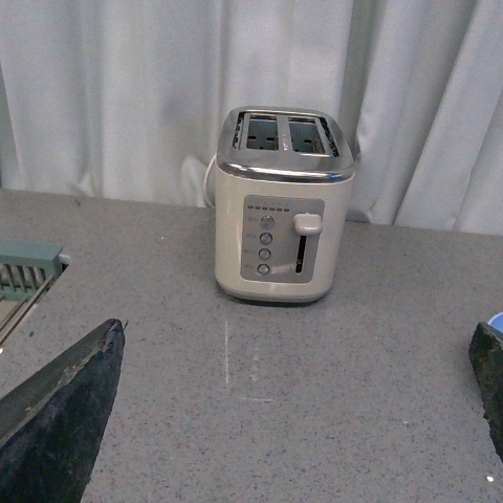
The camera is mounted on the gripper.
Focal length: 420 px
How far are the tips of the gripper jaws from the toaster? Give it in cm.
34.2
